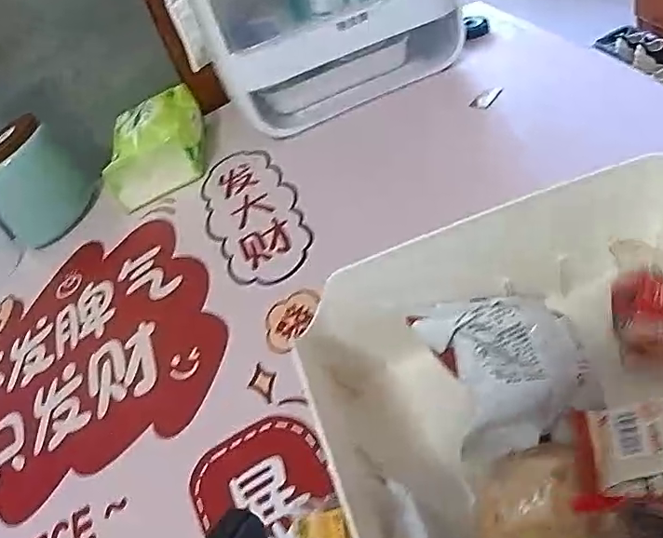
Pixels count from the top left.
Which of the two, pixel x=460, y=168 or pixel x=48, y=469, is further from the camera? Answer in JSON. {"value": "pixel x=460, y=168"}
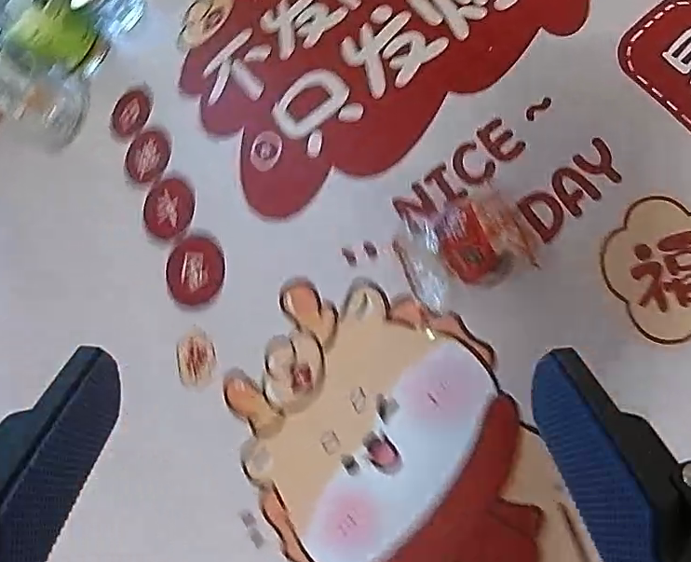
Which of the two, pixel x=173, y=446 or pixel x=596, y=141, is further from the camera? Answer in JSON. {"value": "pixel x=173, y=446"}
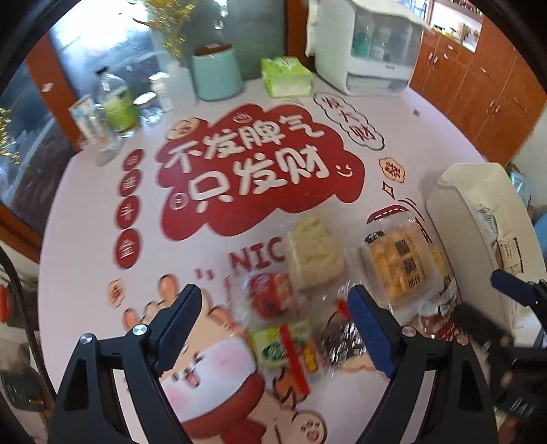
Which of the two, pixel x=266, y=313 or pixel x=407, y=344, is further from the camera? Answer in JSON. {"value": "pixel x=266, y=313"}
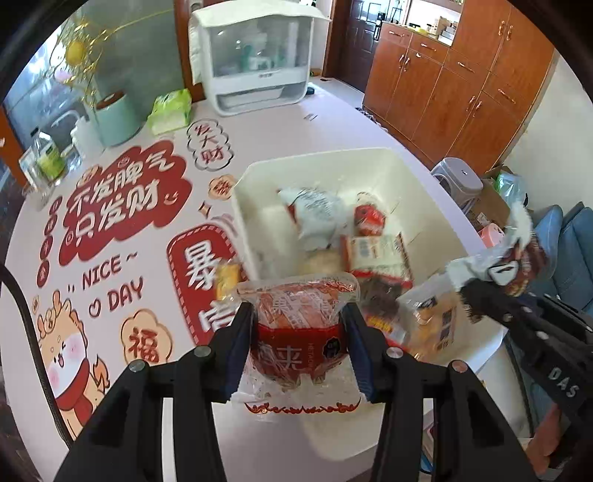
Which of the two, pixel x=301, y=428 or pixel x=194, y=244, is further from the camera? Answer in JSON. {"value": "pixel x=194, y=244"}
